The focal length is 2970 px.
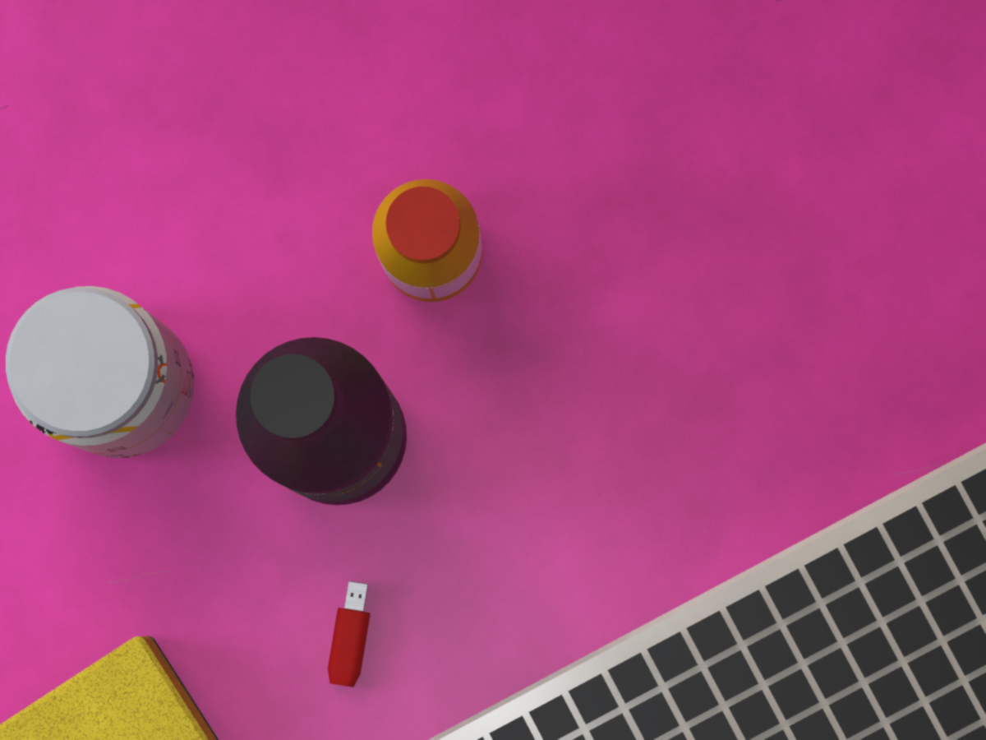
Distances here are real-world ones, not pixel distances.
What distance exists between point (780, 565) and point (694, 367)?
94 mm

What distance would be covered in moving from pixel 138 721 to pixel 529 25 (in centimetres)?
34.6

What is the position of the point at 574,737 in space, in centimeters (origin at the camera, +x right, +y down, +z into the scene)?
(3.5, 15.6, 126.3)

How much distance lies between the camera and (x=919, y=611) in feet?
4.141

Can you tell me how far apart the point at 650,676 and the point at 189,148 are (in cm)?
30.5

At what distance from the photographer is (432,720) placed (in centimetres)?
127.9

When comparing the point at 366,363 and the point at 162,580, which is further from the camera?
the point at 162,580

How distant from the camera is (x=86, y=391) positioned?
3.853 ft

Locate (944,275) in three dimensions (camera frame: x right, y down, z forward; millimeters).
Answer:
(196, -41, 1291)

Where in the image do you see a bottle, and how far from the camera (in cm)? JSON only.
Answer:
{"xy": [427, 240], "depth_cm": 120.3}

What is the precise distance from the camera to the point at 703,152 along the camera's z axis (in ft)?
4.257

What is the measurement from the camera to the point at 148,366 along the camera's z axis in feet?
3.854

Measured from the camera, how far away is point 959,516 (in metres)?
1.265

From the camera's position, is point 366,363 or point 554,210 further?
point 554,210

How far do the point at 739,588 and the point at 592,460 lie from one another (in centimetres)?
8.4

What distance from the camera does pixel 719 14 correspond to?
1.302 m

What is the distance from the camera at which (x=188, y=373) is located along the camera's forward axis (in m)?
1.268
